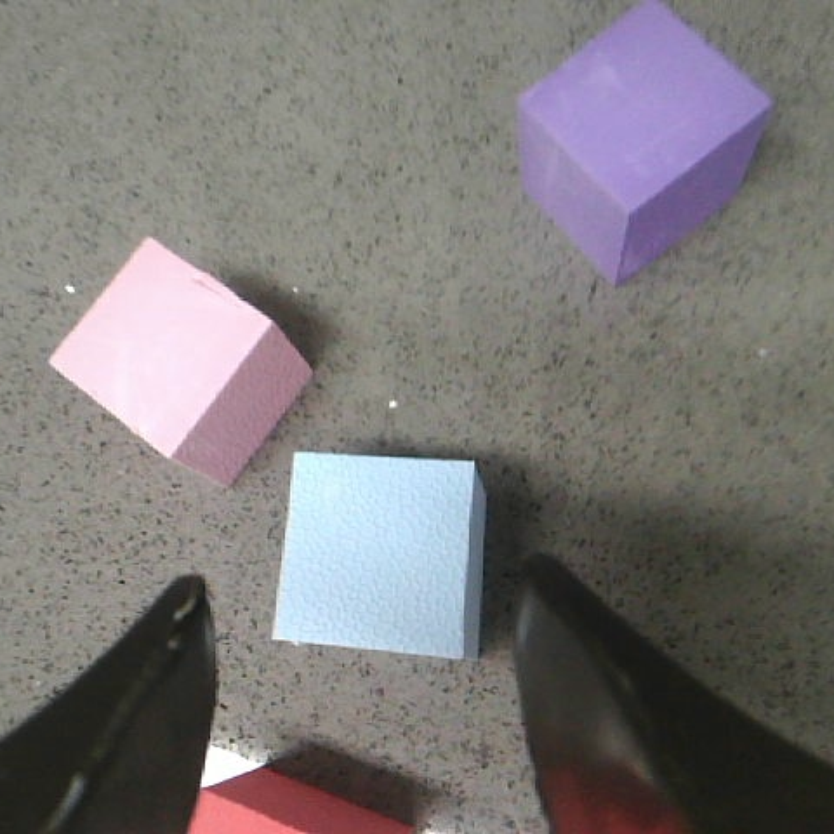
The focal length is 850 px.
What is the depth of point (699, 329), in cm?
32.8
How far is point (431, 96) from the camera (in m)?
0.380
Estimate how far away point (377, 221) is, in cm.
36.8
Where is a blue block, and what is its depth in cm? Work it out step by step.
Position in the image: (386, 530)
Opposite edges: (375, 648), (394, 460)
Size in the image = √((394 - 375)² + (648 - 460)²) = 189 px
True size ≈ 5.8 cm
Distance = focal length · true size / size in the image = 850 · 5.8 / 189 = 26.1 cm
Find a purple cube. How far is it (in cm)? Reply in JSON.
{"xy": [642, 131], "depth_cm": 28.9}
